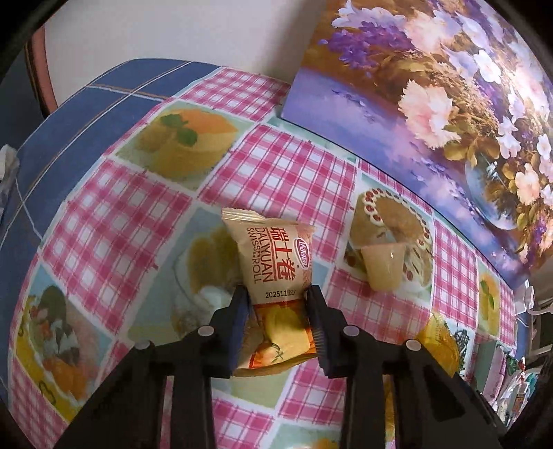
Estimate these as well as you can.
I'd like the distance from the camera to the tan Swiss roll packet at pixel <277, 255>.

11.1 centimetres

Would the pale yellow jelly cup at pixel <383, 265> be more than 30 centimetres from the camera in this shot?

no

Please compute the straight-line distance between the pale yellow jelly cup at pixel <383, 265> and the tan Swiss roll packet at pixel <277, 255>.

8.6 centimetres

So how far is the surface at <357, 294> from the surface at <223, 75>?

35.1 centimetres

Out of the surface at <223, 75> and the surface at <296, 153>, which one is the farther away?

the surface at <223, 75>

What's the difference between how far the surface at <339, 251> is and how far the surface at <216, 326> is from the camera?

8.7 centimetres

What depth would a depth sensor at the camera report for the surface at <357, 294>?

15.5 centimetres

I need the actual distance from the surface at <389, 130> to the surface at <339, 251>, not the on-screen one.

15.1 centimetres

